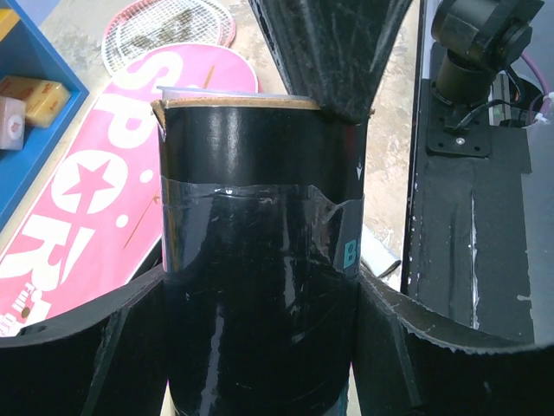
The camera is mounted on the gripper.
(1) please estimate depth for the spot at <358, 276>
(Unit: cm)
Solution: 11.1 cm.
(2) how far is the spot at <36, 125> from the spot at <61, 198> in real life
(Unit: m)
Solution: 0.155 m.
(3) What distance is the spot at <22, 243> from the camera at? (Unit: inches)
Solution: 15.8 in.
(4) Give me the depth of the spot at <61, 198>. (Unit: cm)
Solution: 42.1 cm.
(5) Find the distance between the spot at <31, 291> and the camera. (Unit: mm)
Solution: 370 mm.
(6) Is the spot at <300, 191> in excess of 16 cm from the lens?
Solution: No.
